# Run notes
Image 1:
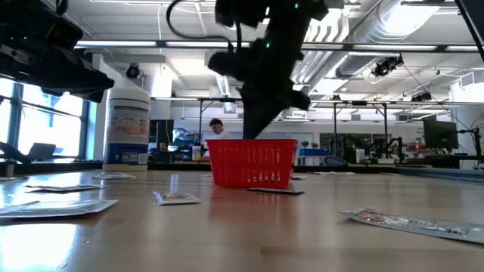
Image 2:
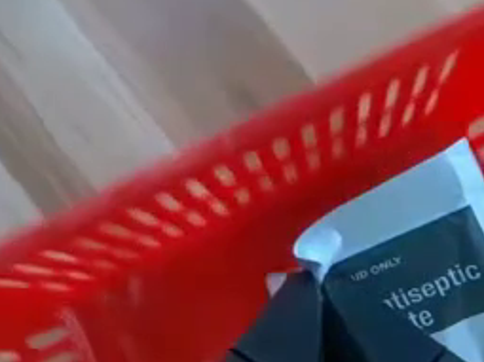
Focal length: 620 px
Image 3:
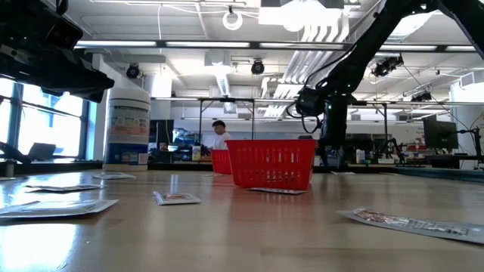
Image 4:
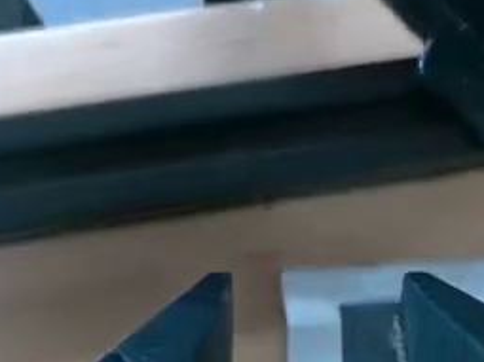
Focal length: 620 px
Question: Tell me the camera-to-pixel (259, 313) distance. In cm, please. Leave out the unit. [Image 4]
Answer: 12

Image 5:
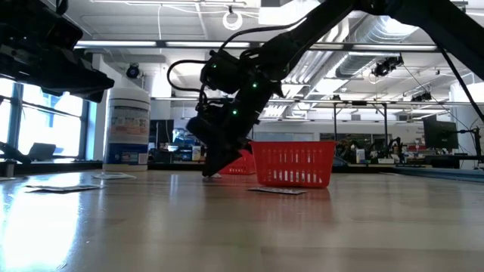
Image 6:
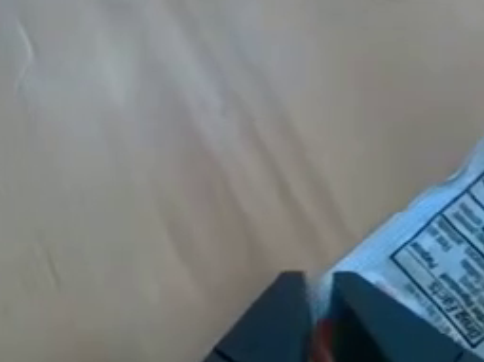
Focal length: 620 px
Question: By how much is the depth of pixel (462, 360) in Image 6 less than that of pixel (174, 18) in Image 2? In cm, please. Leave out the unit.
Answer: 12

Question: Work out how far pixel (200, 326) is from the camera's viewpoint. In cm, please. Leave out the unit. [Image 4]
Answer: 8

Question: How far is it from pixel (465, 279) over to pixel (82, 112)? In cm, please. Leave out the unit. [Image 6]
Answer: 7

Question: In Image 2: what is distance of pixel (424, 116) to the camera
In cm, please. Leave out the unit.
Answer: 16

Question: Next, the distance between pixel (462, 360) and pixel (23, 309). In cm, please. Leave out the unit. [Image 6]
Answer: 7

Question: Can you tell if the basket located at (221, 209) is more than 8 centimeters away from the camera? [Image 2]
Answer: Yes

